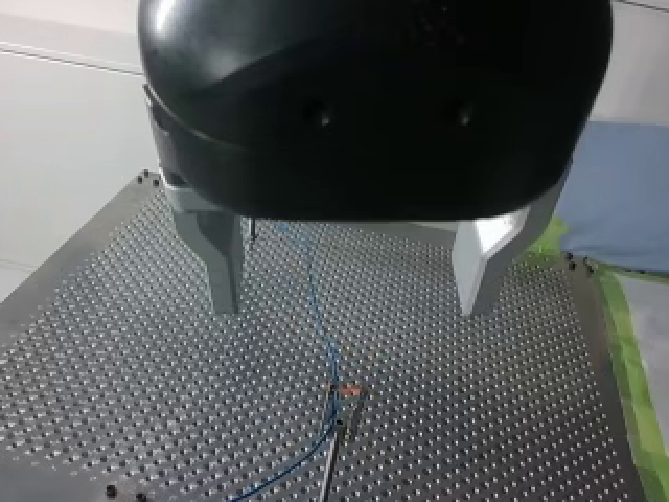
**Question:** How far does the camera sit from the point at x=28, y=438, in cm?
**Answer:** 62.5 cm

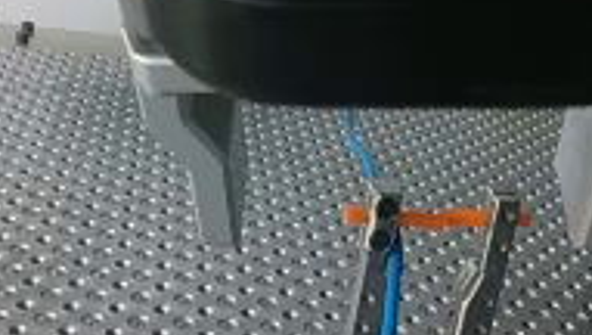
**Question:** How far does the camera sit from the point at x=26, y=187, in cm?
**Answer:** 53.2 cm

